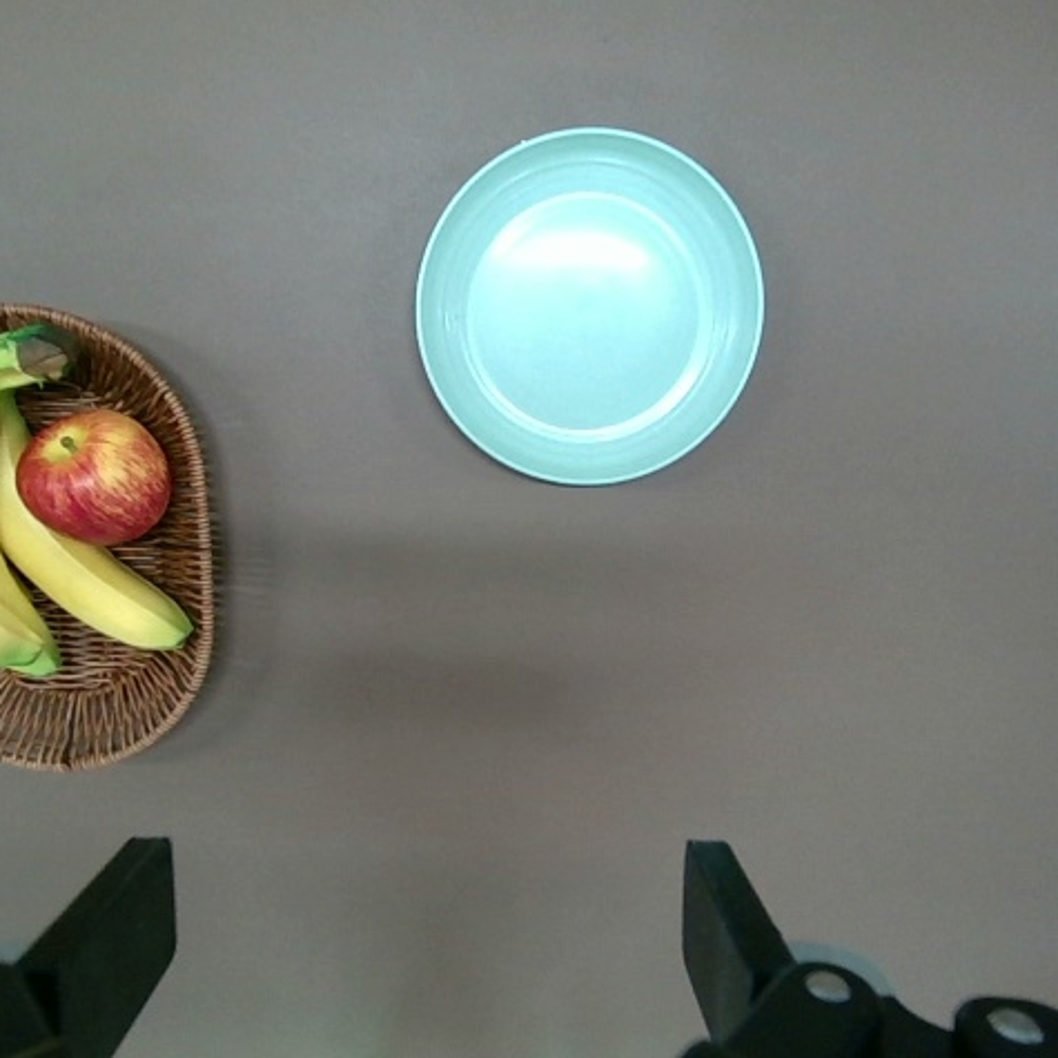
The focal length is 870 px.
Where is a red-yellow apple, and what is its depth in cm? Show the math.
Location: (94, 477)
Endpoints: (29, 441), (164, 509)
Size in pixels = √((164 − 29)² + (509 − 441)²) = 151 px
Real size ≈ 7.8 cm
Depth = focal length × real size / size in pixels = 870 × 7.8 / 151 = 44.9 cm
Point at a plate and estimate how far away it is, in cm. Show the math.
Location: (591, 299)
Endpoints: (590, 128), (590, 484)
Size in pixels = 484 − 128 = 356 px
Real size ≈ 20.0 cm
Depth = focal length × real size / size in pixels = 870 × 20.0 / 356 = 48.9 cm
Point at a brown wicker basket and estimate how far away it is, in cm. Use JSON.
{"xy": [114, 696], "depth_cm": 54.3}
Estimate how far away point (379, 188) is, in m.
0.497
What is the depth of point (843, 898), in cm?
58.7
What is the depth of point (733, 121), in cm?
49.2
